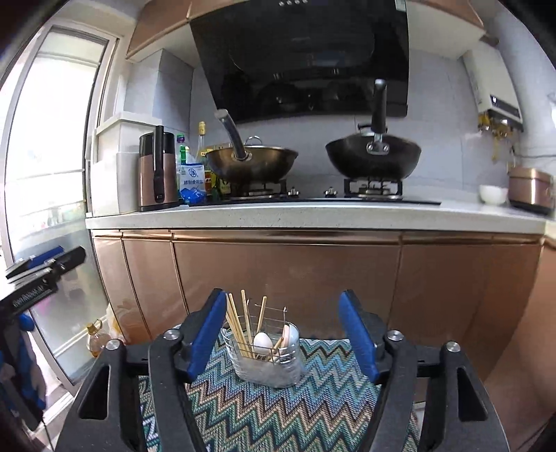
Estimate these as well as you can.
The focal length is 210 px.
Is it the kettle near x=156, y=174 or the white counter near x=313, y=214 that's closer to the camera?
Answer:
The white counter.
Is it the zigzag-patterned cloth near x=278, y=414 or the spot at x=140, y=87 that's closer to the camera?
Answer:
The zigzag-patterned cloth near x=278, y=414.
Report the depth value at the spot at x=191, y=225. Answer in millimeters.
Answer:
498 mm.
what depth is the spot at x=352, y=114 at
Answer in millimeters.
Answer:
853 mm.
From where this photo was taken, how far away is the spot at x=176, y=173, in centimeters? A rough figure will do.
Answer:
64 cm.
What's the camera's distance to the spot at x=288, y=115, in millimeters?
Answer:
886 mm.
